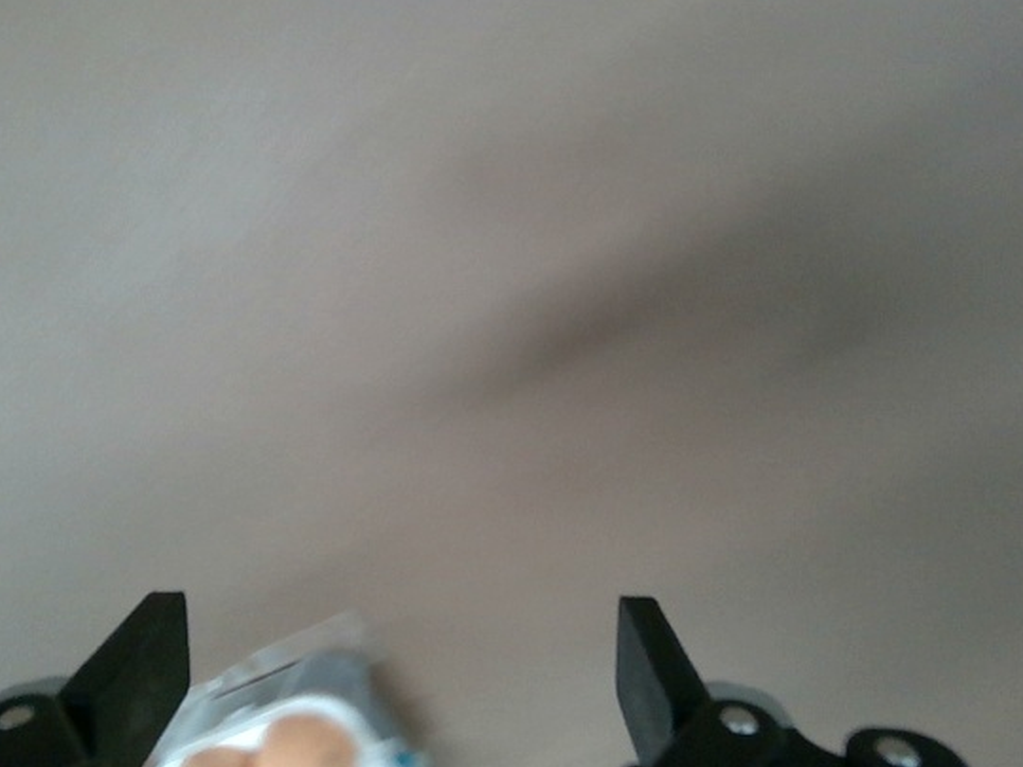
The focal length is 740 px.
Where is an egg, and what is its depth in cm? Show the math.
Location: (307, 754)
Edges: (260, 755), (357, 755)
Apparent span = 357 − 260 = 97 px
Real span ≈ 4.1 cm
Distance from the camera = focal length × real span / apparent span = 740 × 4.1 / 97 = 31.3 cm
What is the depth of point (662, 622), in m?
0.134
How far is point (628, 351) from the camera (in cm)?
29.4
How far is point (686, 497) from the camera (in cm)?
30.9
